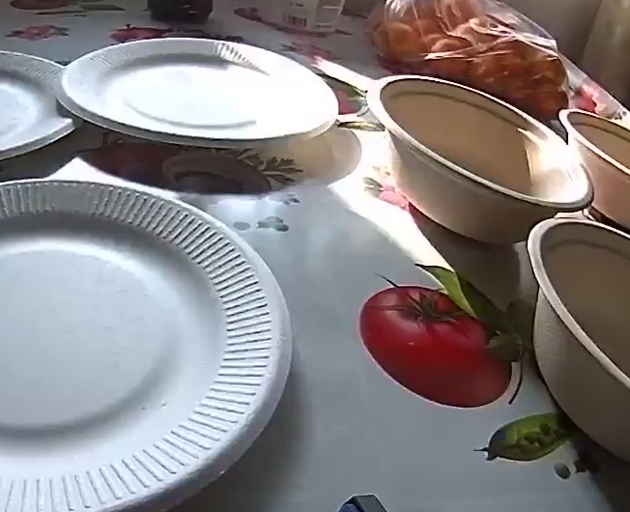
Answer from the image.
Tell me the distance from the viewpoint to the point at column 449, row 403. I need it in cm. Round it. Maybe 22 cm.
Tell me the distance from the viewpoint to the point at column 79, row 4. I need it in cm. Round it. It's 58 cm away.
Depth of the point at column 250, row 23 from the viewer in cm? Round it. It's roughly 59 cm from the lens.
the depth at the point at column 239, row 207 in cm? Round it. Around 29 cm.
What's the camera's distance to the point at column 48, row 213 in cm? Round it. 24 cm from the camera.
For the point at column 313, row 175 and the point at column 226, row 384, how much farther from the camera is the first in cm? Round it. Roughly 15 cm.
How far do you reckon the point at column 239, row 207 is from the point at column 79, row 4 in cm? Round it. The distance is about 44 cm.
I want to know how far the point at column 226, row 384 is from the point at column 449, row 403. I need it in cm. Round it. The distance is about 9 cm.
